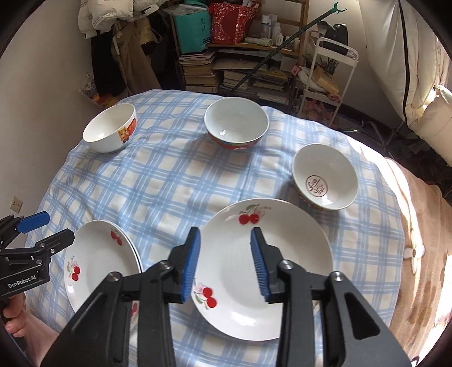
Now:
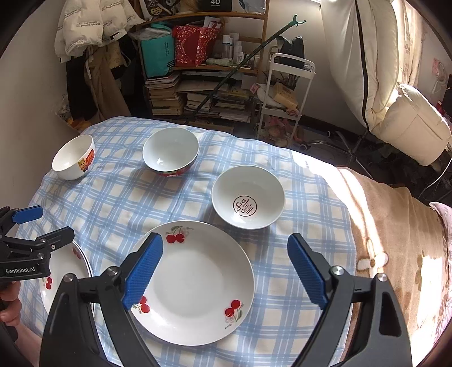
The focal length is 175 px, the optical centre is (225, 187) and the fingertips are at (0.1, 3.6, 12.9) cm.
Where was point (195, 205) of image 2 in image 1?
[268, 182]
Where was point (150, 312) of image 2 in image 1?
[217, 307]
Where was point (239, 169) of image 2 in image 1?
[314, 147]
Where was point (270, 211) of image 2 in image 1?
[342, 193]
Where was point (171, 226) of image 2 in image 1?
[246, 205]
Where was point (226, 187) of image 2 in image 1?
[302, 164]
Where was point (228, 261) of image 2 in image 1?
[306, 244]
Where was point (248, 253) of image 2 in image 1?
[326, 236]
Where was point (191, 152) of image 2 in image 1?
[260, 125]
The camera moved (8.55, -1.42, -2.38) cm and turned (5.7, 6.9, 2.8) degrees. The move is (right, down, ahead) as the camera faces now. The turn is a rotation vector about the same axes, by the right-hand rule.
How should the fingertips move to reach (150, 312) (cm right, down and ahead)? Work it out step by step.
In image 1: (217, 307)
Lens distortion: too large to triangulate
Estimated depth ≈ 18.7 cm
Right of the camera ≈ -10.9 cm
Down from the camera ≈ 18.1 cm
Offset = (right, down, depth) - fingertips = (-10.9, 18.1, 18.7) - (0.1, 3.6, 12.9) = (-11.0, 14.5, 5.8) cm
Would the fingertips close on that exact spot? no
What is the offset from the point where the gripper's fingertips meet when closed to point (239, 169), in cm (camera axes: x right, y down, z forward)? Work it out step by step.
In image 1: (314, 147)
Lens distortion: too large to triangulate
Estimated depth ≈ 29.5 cm
Right of the camera ≈ 2.5 cm
Down from the camera ≈ -3.2 cm
Offset = (right, down, depth) - fingertips = (2.5, -3.2, 29.5) - (0.1, 3.6, 12.9) = (2.4, -6.8, 16.6) cm
Would the fingertips close on that exact spot? no
